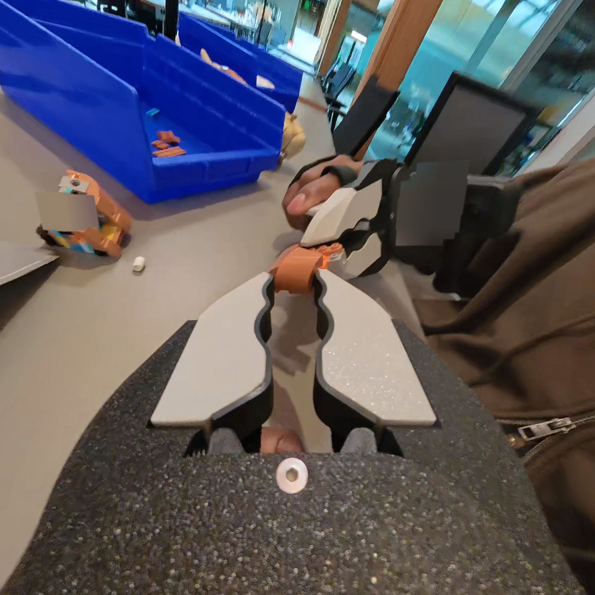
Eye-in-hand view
Input: What distance is the point at (585, 26) from the camera at? Reply in plain English.
Output: The camera is 2.99 meters from the point at (585, 26).
Input: What distance is the point at (449, 17) from the camera at? Reply in plain English.
Output: The camera is 3.81 meters from the point at (449, 17).
Input: What distance is the point at (235, 1) from the camera at? Reply in plain English.
Output: The camera is 4.45 meters from the point at (235, 1).
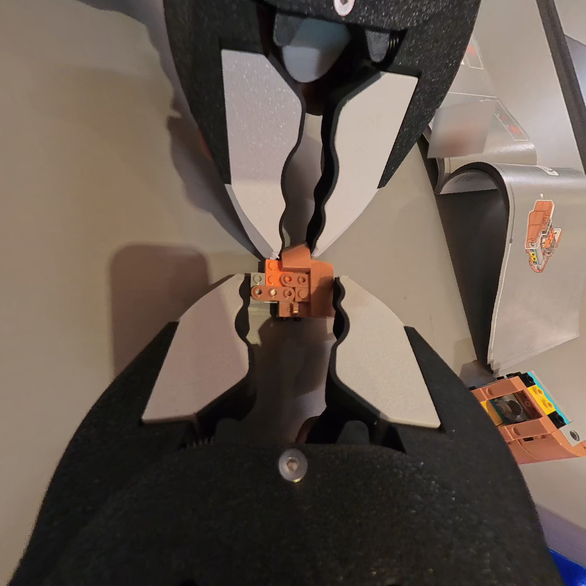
Input: What distance is the point at (575, 211) from the camera at? Reply in plain English.
Output: The camera is 0.20 meters from the point at (575, 211).
Input: What distance is the point at (81, 326) from the camera at? Reply in plain English.
Output: The camera is 0.12 meters from the point at (81, 326).
Input: What distance is the point at (483, 373) from the camera at? Reply in plain English.
Output: The camera is 0.19 meters from the point at (483, 373).
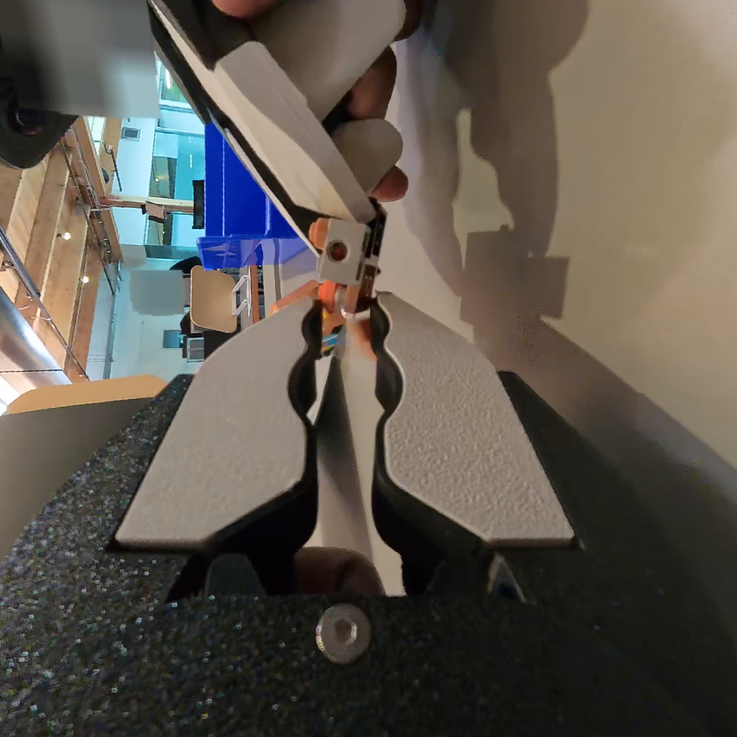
Input: What distance is the point at (229, 353) from the camera at? Reply in plain English.
Output: The camera is 0.10 meters from the point at (229, 353).
Input: What distance is the point at (298, 278) from the camera at? Reply in plain English.
Output: The camera is 0.49 meters from the point at (298, 278).
Input: What distance is the point at (628, 461) from the camera at? Reply in plain English.
Output: The camera is 0.11 meters from the point at (628, 461).
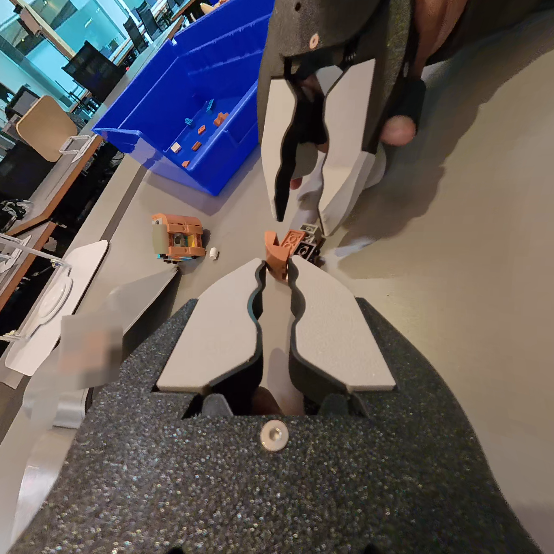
Input: What distance is the point at (73, 85) from the camera at? Reply in plain English.
Output: The camera is 4.96 meters from the point at (73, 85).
Input: What distance is the point at (345, 282) from the camera at? Reply in plain English.
Output: The camera is 0.16 meters from the point at (345, 282).
Input: What distance is the point at (257, 170) from the camera at? Reply in plain English.
Output: The camera is 0.28 meters from the point at (257, 170).
